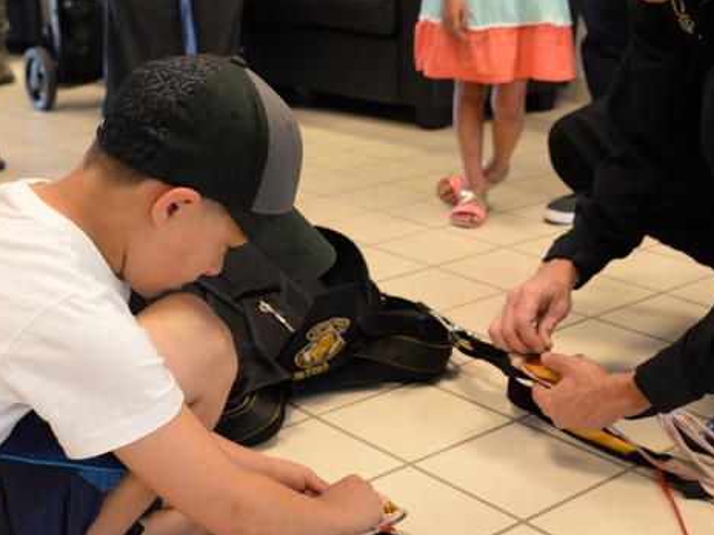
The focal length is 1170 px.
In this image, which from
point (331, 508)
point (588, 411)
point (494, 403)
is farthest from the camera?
point (494, 403)

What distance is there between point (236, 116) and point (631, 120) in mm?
966

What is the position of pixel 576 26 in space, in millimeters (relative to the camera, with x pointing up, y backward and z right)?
(840, -4084, 766)

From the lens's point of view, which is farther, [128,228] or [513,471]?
[513,471]

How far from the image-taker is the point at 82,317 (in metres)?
1.03

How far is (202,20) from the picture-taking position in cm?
330

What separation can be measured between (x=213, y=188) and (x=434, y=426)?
0.82 meters

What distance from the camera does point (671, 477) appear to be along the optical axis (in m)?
1.58

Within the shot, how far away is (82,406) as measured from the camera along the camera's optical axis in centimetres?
104

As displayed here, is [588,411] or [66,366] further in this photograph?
[588,411]

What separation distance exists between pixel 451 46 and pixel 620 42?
427mm

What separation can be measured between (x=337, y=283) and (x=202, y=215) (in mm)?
844

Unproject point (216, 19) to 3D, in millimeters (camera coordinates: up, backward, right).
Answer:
(691, -3302, -390)

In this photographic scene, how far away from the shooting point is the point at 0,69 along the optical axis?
519cm

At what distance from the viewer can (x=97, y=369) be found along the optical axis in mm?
1029

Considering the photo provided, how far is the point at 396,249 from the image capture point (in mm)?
2619

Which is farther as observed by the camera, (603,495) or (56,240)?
(603,495)

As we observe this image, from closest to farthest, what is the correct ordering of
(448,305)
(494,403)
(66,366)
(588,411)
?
(66,366), (588,411), (494,403), (448,305)

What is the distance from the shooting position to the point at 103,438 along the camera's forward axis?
3.40ft

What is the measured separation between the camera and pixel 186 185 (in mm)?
1065

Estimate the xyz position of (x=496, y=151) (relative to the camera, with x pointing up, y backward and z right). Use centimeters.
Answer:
(30, -308, 37)

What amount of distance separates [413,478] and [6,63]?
4.17 meters

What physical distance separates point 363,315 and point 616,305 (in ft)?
1.99
